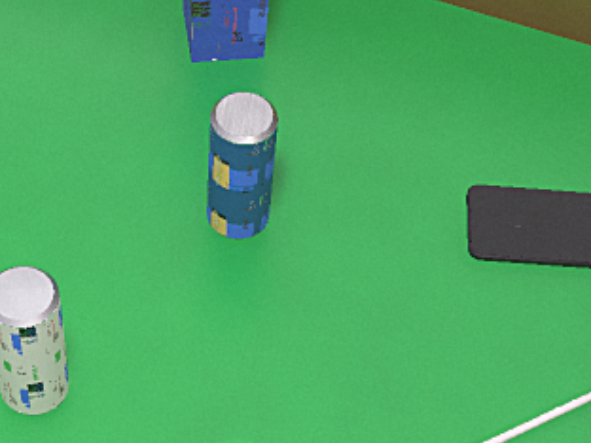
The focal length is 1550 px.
Checking the phone near [559, 228] against the can near [27, 339], the farther from the camera turns out to be the phone.
A string stretched from the can near [27, 339] to the phone near [559, 228] would measure 0.5 metres.
The distance of point [124, 16] from point [129, 330] is about 0.3 metres.
The camera is separated from point [120, 91] by 1.4 metres.
The range from the camera to point [235, 387] is 1.2 metres.
The nearer to the camera, of point [518, 222] and point [40, 301], is point [40, 301].
Between point [129, 330] and point [124, 16], the lens is nearest to point [129, 330].
